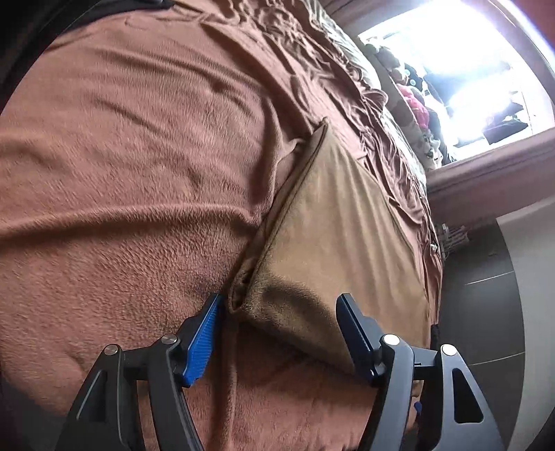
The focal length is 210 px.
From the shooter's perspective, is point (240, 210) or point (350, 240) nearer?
point (240, 210)

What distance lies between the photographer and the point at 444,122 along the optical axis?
1.378m

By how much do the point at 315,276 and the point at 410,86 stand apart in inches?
82.27

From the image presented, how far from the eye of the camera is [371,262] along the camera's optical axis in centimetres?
25.5

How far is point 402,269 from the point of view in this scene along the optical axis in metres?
0.350

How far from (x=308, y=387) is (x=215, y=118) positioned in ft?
0.782

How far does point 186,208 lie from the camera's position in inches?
4.47

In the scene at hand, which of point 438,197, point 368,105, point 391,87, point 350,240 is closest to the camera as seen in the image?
point 350,240

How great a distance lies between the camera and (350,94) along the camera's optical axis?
0.485 m

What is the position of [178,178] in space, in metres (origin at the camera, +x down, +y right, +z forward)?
(-0.040, -0.064, 0.122)

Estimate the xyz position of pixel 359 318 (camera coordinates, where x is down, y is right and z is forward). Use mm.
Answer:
(36, 37, 89)

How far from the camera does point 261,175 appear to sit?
170 millimetres

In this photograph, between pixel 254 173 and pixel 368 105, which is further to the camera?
pixel 368 105

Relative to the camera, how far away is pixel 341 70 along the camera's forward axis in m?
0.450

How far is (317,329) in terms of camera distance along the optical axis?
13.9cm

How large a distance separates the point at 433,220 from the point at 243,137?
6.570 feet

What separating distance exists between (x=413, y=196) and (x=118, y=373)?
818 mm

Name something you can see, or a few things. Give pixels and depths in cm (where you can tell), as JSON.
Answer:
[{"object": "bright window", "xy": [468, 69]}, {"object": "dark floor", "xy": [486, 295]}, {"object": "tan folded cloth", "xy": [340, 228], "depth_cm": 21.6}, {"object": "brown fleece blanket", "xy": [132, 167], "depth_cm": 9.9}]
